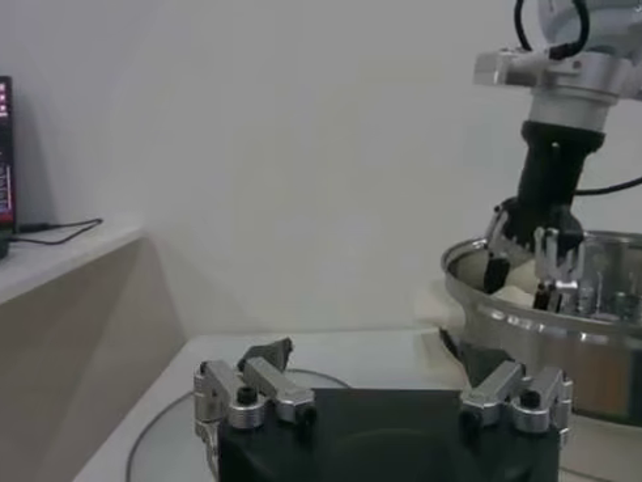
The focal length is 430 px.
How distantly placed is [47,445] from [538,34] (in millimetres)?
1202

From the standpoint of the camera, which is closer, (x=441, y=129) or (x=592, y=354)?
(x=592, y=354)

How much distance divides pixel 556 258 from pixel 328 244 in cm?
45.0

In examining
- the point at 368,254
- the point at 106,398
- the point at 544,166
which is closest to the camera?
the point at 544,166

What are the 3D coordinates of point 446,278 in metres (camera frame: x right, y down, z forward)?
(0.118, 0.035, 0.394)

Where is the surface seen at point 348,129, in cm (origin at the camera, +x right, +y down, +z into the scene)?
(4.6, -18.1, 69.7)

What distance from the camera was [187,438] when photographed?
0.533 meters

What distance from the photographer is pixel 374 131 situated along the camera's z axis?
69.3 cm

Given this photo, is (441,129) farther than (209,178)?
No

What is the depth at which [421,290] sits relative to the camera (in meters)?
0.418

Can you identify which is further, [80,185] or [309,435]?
[80,185]

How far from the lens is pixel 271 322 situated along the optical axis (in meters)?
0.801

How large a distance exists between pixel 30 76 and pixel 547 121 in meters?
0.788

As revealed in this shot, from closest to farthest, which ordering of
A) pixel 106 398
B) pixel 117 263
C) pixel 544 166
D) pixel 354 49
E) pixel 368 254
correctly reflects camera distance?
pixel 544 166, pixel 354 49, pixel 368 254, pixel 117 263, pixel 106 398

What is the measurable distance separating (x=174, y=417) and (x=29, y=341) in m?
0.476

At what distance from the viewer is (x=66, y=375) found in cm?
88.7

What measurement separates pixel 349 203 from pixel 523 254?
37.5cm

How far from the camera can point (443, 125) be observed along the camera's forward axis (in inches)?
26.62

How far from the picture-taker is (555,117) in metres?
0.343

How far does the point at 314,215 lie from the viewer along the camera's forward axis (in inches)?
29.17

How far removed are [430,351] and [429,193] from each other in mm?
348

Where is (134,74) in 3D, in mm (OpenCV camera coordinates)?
(-298, -268, 719)

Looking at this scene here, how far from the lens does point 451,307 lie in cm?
37.4
